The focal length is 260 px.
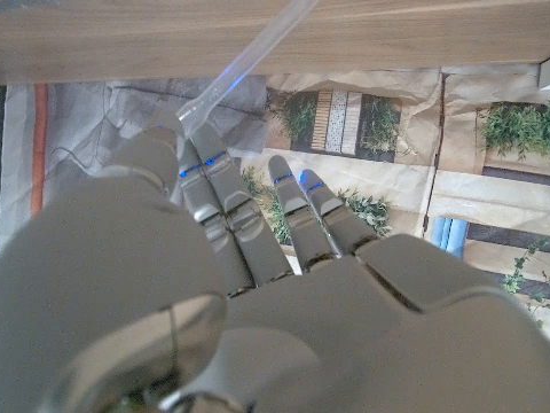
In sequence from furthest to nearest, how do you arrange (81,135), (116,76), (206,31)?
(81,135) > (116,76) > (206,31)

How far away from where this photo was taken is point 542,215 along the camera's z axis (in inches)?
18.42

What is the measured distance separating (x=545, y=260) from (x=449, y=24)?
0.418 m

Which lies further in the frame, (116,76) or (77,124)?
(77,124)

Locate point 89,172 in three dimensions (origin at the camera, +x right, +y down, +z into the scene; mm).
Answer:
(-476, -79, 658)

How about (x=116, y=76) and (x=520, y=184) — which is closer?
(x=520, y=184)

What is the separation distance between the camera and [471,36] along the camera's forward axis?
40.1 cm

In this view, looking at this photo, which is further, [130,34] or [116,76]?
[116,76]

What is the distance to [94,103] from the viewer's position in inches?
25.98

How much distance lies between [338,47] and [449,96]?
23.4 cm

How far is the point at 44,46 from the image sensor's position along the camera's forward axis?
49.3 centimetres

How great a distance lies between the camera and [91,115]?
66.3 cm

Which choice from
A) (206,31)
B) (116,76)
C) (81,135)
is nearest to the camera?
(206,31)

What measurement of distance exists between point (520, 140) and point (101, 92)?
2.995ft

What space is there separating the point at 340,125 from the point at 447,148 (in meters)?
0.198

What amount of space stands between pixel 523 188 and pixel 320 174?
362mm

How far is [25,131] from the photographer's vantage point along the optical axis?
27.70 inches

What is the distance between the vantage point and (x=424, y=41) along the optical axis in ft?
1.382

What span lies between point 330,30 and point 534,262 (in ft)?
1.707

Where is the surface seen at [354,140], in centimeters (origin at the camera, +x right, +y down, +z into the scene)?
(15.9, -12.1, 51.8)

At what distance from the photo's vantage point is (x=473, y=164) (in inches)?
18.57

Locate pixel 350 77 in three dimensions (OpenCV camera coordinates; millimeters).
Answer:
(154, -243, 534)

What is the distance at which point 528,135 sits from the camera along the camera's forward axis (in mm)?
461
